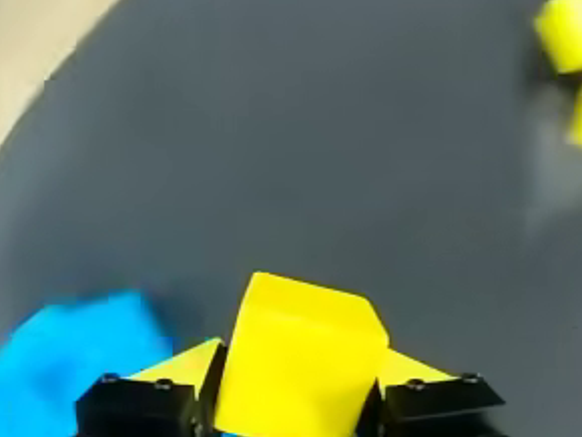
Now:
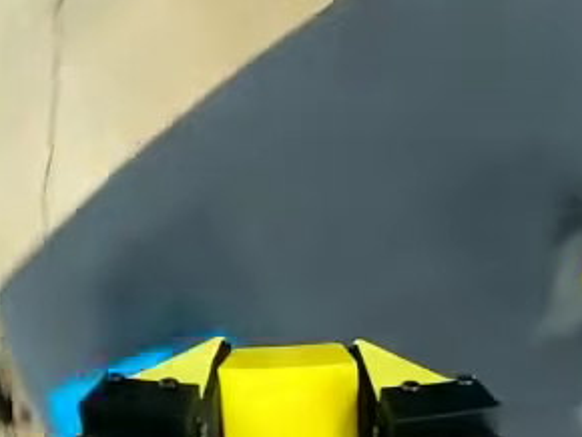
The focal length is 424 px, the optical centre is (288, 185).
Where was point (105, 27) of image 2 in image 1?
[34, 28]
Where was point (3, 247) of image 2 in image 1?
out of view
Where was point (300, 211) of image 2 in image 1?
[207, 111]
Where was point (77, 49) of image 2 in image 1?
[8, 55]
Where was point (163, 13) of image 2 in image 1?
[90, 6]
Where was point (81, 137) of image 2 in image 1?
hidden
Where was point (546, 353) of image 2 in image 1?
[544, 245]
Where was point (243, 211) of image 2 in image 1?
[145, 125]
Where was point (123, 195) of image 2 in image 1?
[23, 141]
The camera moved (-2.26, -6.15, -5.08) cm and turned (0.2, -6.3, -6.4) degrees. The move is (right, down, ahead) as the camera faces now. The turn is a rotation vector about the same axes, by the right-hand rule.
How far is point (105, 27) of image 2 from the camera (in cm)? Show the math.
In image 1: (34, 28)
Lens distortion: too large to triangulate
Depth ≈ 140.2 cm
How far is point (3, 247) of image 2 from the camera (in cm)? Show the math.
In image 1: out of view, so can't triangulate
Depth ≈ 160.3 cm
